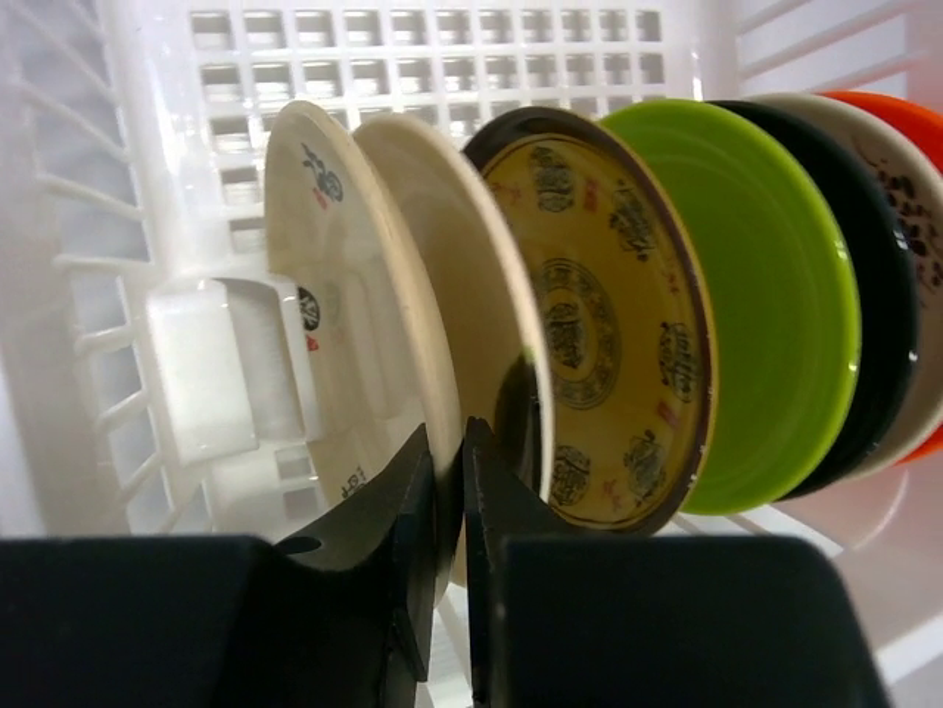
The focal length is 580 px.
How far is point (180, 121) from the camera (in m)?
0.235
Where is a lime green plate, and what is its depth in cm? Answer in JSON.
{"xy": [763, 232], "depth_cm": 18.1}
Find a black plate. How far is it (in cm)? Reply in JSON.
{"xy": [881, 258], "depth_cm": 16.8}
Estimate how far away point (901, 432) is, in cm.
18.9
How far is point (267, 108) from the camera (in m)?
0.242
